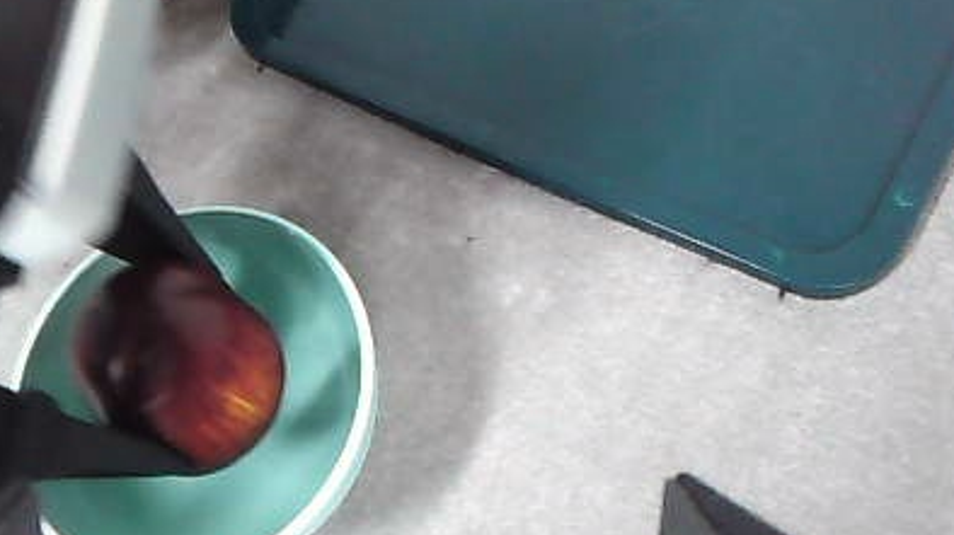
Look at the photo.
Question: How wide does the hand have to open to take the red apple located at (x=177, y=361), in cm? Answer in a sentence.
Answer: The breadth of the red apple located at (x=177, y=361) is about 5.9 cm.

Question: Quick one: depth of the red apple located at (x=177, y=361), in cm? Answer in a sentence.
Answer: The z-distance from the camera to the red apple located at (x=177, y=361) is 28.6 cm.

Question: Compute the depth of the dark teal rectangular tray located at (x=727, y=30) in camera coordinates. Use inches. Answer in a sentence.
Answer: From the viewpoint of this photo, the dark teal rectangular tray located at (x=727, y=30) is 15.2 in away.

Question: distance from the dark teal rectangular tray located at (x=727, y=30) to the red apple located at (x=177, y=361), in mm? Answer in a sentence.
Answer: The vector from the dark teal rectangular tray located at (x=727, y=30) to the red apple located at (x=177, y=361) has a length of 231 mm.

